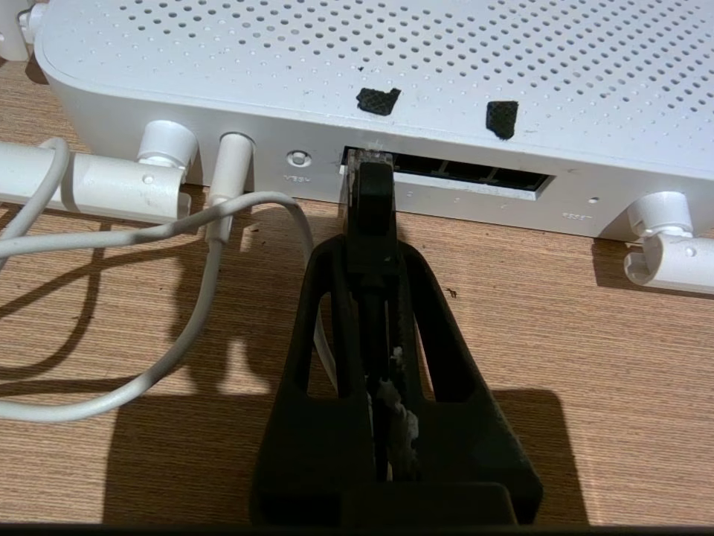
Which is farther out, pixel [69, 372] or pixel [649, 77]?
Answer: Farther: pixel [649, 77]
Let me know the depth of pixel [420, 114].
Answer: It's roughly 115 millimetres from the lens.
In the actual world, pixel [69, 372] is how far from pixel [649, 77]?
Answer: About 164 millimetres, straight-line.
Tell me the distance from the camera to pixel [150, 359].
Answer: I'd estimate 111 millimetres.
What's the depth to pixel [601, 139]?
Answer: Estimated at 121 millimetres.
